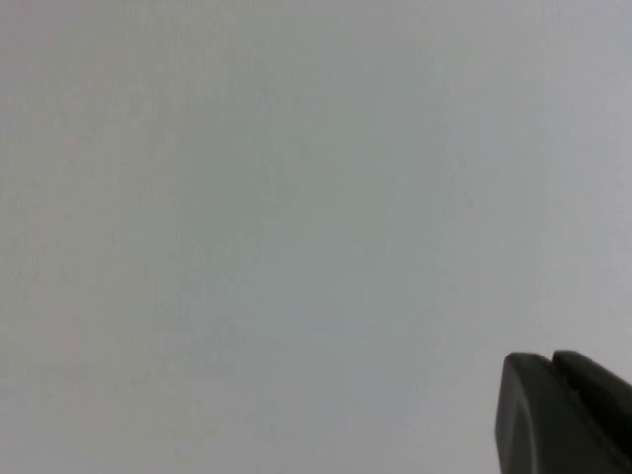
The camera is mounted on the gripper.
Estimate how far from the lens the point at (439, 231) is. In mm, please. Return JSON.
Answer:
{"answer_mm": 394}
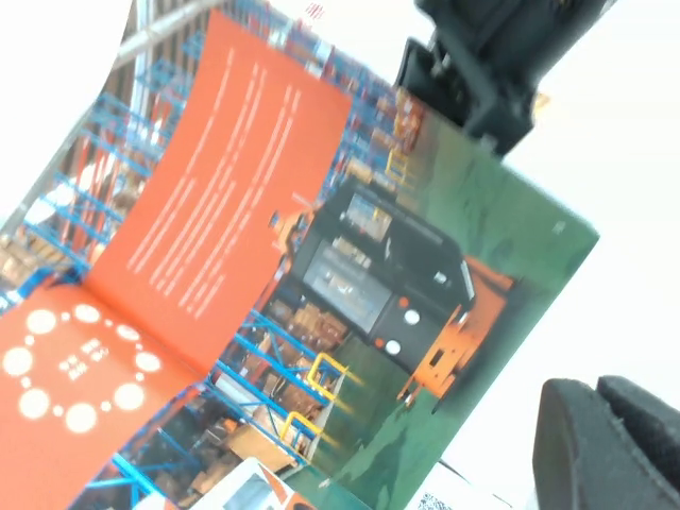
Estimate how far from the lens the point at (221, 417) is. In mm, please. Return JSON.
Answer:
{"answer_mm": 345}
